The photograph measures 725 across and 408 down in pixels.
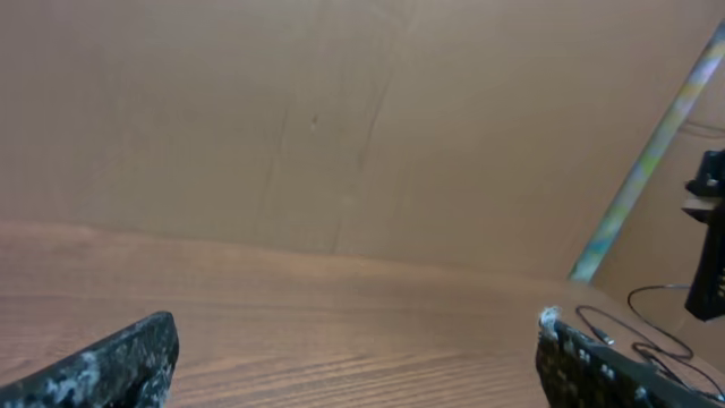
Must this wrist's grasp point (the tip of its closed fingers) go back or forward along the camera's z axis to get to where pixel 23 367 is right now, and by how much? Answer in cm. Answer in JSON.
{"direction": "forward", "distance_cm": 21.5}

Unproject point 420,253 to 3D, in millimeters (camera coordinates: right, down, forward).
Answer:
(118, 100, 761)

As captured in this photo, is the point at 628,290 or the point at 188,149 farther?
the point at 628,290

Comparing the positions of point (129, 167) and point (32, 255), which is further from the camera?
point (129, 167)

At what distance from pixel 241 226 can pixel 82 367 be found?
56.1cm

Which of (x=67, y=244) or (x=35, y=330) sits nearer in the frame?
(x=35, y=330)

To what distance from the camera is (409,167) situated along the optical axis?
0.674m

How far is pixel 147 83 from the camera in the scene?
1.595 ft

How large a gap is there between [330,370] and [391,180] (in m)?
0.357

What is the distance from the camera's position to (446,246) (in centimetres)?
78.0

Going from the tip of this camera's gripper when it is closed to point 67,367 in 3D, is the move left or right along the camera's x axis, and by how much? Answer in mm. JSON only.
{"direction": "left", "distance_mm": 52}

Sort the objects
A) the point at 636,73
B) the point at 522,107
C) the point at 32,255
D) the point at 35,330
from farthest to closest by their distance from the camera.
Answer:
the point at 636,73 → the point at 522,107 → the point at 32,255 → the point at 35,330

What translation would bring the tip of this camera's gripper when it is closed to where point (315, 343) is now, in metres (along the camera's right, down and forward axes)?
(-0.057, 0.135, 0.350)

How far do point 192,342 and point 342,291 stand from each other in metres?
0.237

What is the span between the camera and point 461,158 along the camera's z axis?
70.6 centimetres

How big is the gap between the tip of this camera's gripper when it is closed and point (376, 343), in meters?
0.412

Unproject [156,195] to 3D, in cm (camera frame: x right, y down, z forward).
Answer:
(-30.6, -1.4, 54.2)

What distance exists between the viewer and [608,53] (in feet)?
2.393

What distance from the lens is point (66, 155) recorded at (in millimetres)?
485

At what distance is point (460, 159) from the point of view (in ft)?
2.316

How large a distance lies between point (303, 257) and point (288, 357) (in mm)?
238

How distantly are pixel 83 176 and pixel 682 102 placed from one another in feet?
3.885

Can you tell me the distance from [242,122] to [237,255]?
0.671ft

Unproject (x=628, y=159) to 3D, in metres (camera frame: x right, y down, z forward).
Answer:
(0.632, -0.108, 0.871)

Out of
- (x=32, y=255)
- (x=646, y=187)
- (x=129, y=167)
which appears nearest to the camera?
(x=32, y=255)

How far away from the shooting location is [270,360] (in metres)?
0.399

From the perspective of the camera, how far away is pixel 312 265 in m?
0.618
